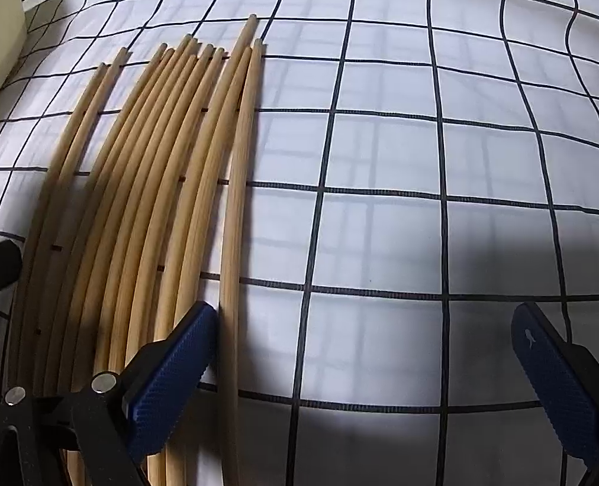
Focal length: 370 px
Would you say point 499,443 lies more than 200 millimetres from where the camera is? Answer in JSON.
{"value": false}
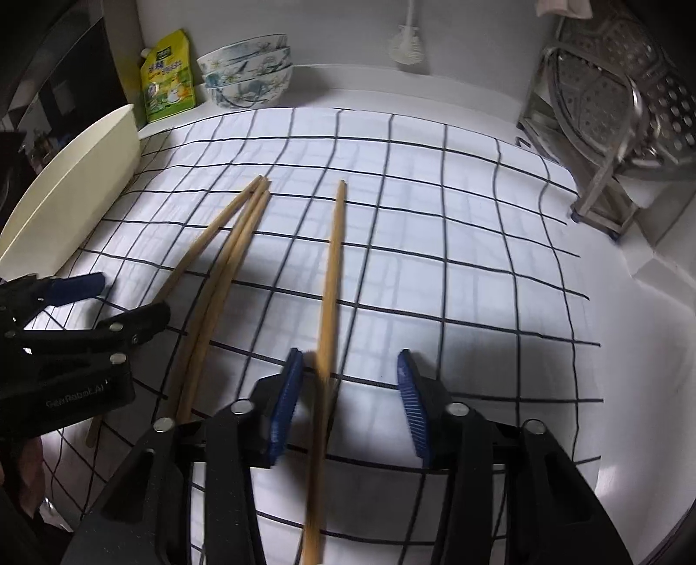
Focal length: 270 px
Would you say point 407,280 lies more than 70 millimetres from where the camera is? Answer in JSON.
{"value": true}
